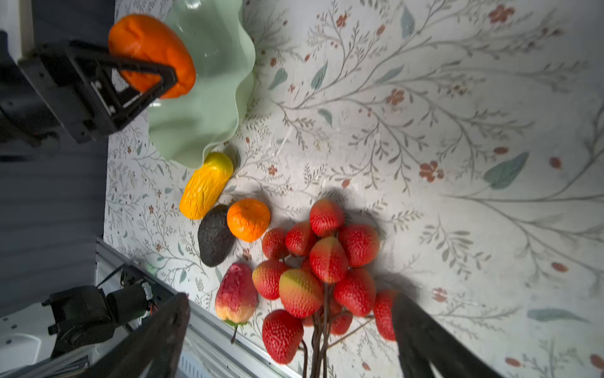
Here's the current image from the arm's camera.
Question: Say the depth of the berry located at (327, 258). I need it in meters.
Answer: 0.185 m

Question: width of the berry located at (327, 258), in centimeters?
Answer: 3.3 cm

